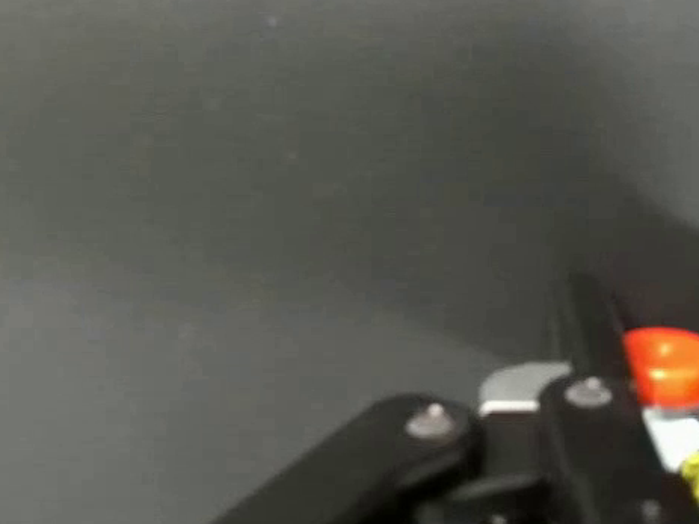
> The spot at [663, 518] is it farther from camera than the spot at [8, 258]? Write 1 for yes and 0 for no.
0
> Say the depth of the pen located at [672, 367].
0.157 metres
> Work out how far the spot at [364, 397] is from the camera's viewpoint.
0.183 metres
